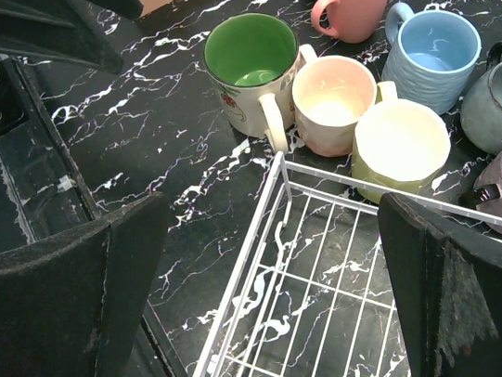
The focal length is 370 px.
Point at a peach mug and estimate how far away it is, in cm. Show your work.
Location: (335, 89)
Endpoints: (311, 150), (346, 58)
Size in the image = √((346 - 311)² + (150 - 58)²) = 98 px
True size ≈ 11.1 cm
Depth = focal length × true size / size in the image = 370 × 11.1 / 98 = 41.9 cm
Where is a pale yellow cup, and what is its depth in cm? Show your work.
Location: (401, 142)
Endpoints: (358, 121), (441, 166)
Size in the image = √((441 - 358)² + (166 - 121)²) = 94 px
True size ≈ 8.2 cm
Depth = focal length × true size / size in the image = 370 × 8.2 / 94 = 32.3 cm
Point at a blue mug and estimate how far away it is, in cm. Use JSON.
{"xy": [436, 45], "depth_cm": 44.1}
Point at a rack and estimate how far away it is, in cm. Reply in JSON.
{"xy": [302, 303], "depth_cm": 37.8}
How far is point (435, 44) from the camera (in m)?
0.441
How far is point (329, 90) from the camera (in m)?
0.422
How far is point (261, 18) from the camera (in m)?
0.401
